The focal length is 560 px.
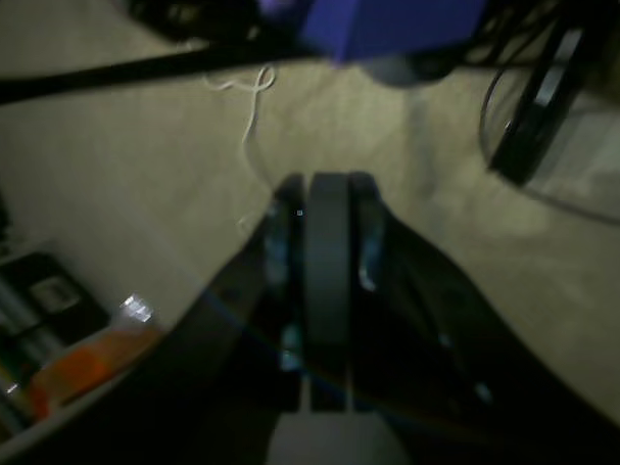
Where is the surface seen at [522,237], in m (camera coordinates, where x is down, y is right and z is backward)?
(0.006, 0.238, -0.604)

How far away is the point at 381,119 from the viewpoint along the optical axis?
0.674m

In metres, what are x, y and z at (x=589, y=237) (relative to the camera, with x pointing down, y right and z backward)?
(0.005, 0.290, -0.551)

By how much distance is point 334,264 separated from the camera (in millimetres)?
90

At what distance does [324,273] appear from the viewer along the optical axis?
9.0cm

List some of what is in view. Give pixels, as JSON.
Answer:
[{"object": "blue box", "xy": [393, 1]}]

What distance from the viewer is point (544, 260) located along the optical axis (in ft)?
1.948

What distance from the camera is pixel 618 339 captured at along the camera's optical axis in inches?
22.41

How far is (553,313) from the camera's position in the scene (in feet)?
2.004

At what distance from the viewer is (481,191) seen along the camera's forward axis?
0.616 meters

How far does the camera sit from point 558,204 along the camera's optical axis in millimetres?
562
